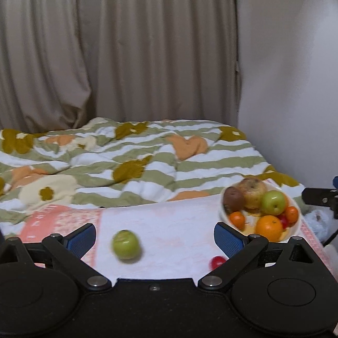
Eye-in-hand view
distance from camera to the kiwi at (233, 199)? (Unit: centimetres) The depth is 36.8 centimetres.
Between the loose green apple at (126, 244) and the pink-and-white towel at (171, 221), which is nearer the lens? The loose green apple is nearer the lens.
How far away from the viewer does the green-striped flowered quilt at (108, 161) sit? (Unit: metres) 0.886 metres, roughly.
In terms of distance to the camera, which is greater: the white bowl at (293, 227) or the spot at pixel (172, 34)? It would be the spot at pixel (172, 34).
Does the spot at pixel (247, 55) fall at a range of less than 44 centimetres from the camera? no
